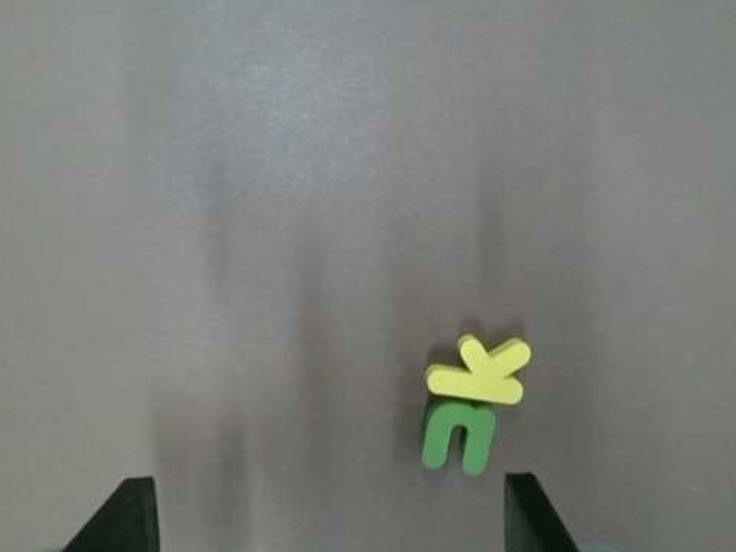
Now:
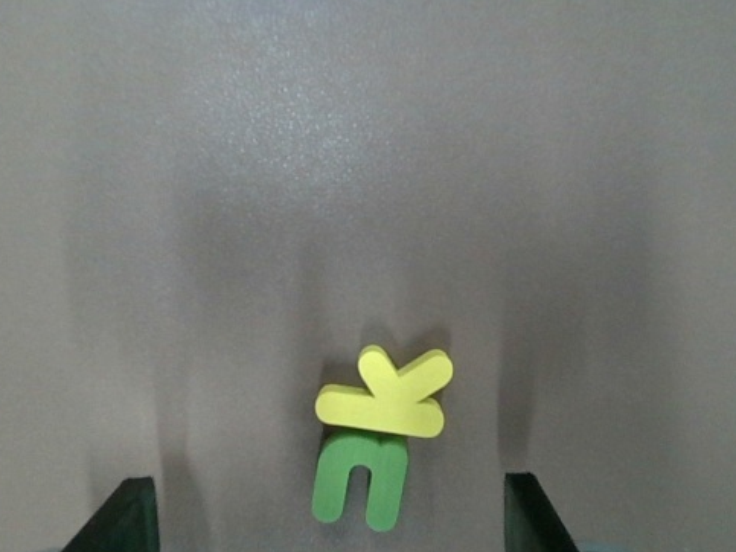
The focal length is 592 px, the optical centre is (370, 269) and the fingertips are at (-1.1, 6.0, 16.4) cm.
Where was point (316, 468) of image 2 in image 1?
[426, 427]
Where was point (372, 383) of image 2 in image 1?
[470, 363]
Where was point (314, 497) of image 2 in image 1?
[424, 450]
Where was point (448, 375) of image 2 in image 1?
[527, 358]
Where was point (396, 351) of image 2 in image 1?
[486, 338]
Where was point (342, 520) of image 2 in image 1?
[444, 466]
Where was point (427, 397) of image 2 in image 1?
[510, 374]
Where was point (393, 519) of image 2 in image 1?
[483, 465]
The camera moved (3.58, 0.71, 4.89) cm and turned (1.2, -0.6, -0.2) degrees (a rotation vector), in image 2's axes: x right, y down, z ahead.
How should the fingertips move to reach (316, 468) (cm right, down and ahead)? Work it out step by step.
Match in image 1: (426, 427)
Lens distortion: small
Corrected for the turn = (426, 427) rotated by (-1.2, 0.6, 0.2) degrees = (432, 441)
Disparity in x = 432 - 316 = 116 px
Pixels from centre = 432 - 370 = 62 px
Depth = (focal length * move right - pixels from centre * move ahead) / disparity = (592 * 3.58 - 62 * 4.89) / 116 = (2119.36 - 303.18) / 116 = 1816.18 / 116 = 15.7 cm
Right of the camera = (x - centre x) * depth / focal length = (316 - 370) * 15.7 / 592 = -1.4 cm
Down from the camera = (y - centre y) * depth / focal length = (468 - 269) * 15.7 / 592 = 5.3 cm
Offset = (right, down, depth) - fingertips = (-1.4, 5.3, 15.7) - (-1.1, 6.0, 16.4) = (-0.3, -0.7, -0.7) cm
Between the fingers? yes
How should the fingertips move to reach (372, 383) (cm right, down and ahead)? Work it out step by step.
Match in image 1: (470, 363)
Lens distortion: small
Corrected for the turn = (470, 363) rotated by (-1.2, 0.6, 0.2) degrees = (476, 376)
Disparity in x = 476 - 372 = 104 px
Pixels from centre = 476 - 370 = 106 px
Depth = (focal length * move right - pixels from centre * move ahead) / disparity = (592 * 3.58 - 106 * 4.89) / 104 = (2119.36 - 518.34) / 104 = 1601.02 / 104 = 15.4 cm
Right of the camera = (x - centre x) * depth / focal length = (372 - 370) * 15.4 / 592 = 0.1 cm
Down from the camera = (y - centre y) * depth / focal length = (383 - 269) * 15.4 / 592 = 3.0 cm
Offset = (right, down, depth) - fingertips = (0.1, 3.0, 15.4) - (-1.1, 6.0, 16.4) = (1.2, -3.0, -1.0) cm
Between the fingers? no
